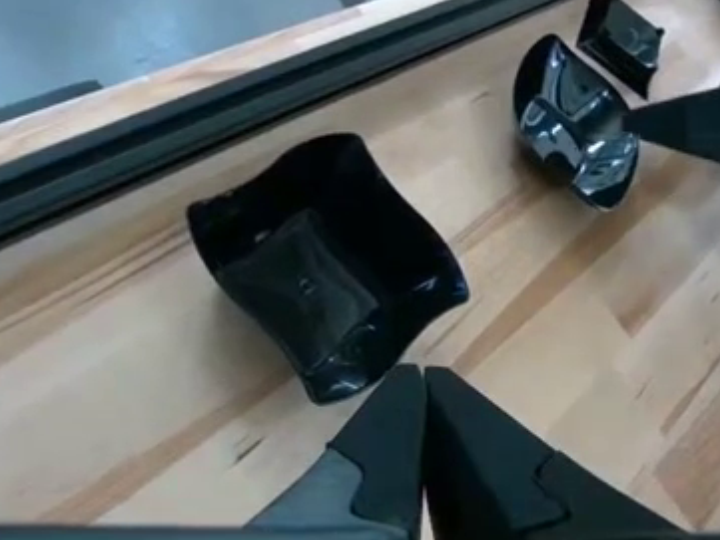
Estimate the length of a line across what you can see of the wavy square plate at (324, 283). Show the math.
Real size ~ 8.5 cm
Edges: (259, 175), (403, 351)
Size in the image = sqrt((403 - 259)**2 + (351 - 175)**2) = 227 px
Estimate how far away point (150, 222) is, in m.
0.25
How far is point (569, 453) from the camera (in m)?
0.30
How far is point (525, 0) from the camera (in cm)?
38.5
